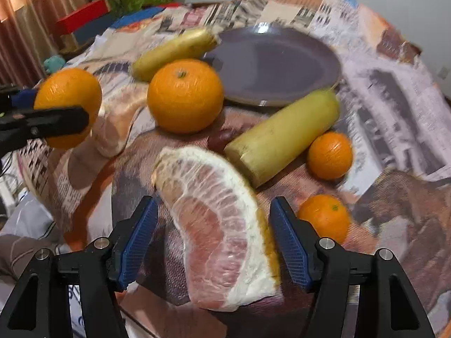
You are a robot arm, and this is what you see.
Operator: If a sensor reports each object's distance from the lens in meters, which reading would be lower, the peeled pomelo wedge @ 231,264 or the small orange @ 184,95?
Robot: the peeled pomelo wedge
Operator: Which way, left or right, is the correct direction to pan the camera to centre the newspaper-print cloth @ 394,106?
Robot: right
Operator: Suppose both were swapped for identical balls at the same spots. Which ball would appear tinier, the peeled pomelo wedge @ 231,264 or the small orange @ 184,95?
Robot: the small orange
